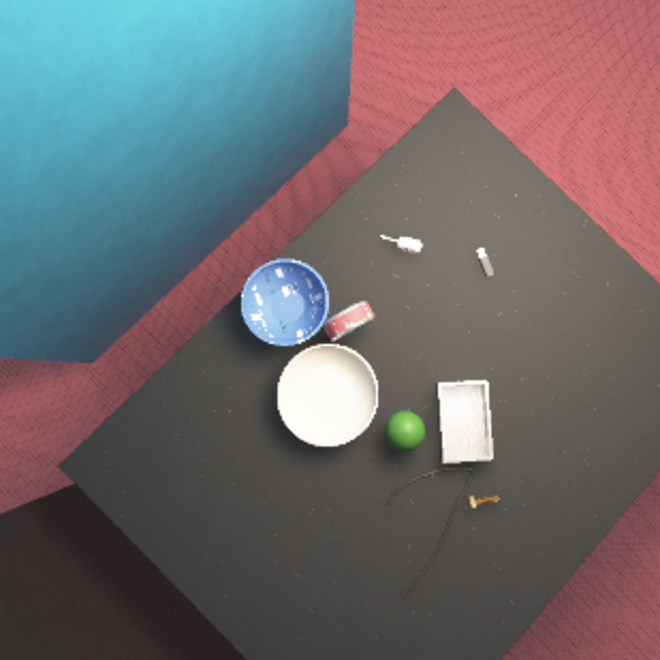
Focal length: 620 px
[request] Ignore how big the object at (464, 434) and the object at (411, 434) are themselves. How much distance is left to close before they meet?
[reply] 29 mm
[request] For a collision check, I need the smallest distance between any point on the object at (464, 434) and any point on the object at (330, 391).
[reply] 105 mm
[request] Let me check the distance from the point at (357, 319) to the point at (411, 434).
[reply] 208 mm
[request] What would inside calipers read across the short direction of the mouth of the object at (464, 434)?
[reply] 77 mm
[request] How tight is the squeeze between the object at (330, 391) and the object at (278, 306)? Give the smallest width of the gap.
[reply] 15 mm
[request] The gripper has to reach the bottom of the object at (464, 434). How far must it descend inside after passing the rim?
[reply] 28 mm
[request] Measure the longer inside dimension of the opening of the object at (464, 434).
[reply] 124 mm
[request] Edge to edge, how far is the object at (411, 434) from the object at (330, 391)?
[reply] 27 mm
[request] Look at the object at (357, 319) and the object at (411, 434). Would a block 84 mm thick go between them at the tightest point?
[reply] yes
